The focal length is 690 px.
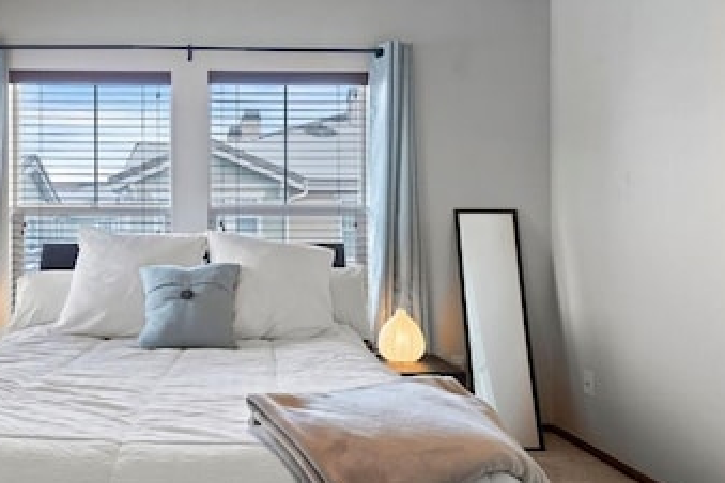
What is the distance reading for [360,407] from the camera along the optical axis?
4.87ft

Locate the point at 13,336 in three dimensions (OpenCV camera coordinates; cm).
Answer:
(-138, 38, 254)

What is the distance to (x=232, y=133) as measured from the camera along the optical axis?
147 inches

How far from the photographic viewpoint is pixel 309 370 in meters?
2.12

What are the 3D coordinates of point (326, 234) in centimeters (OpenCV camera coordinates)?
(-22, -4, 386)

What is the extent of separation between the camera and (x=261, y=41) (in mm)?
3730

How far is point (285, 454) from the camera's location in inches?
50.7

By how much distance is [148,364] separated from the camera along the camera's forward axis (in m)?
2.14

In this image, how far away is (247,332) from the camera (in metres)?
2.72

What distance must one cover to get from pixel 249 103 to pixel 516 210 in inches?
62.2

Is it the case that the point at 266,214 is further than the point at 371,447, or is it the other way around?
the point at 266,214

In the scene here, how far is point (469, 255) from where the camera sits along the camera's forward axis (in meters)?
3.87

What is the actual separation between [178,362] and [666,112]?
2.27 meters

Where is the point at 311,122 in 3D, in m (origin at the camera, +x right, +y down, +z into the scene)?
(-0.30, -0.65, 3.85)

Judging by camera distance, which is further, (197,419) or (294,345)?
(294,345)

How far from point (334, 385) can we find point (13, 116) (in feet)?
8.72

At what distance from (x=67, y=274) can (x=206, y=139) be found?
1.09 metres

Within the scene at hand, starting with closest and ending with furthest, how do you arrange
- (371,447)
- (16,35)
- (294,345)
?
(371,447) < (294,345) < (16,35)

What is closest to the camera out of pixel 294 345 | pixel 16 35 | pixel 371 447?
pixel 371 447

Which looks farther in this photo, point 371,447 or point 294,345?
point 294,345

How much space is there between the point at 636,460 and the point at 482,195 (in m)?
1.51

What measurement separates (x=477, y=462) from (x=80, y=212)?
2925mm

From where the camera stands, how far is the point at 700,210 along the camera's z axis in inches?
117
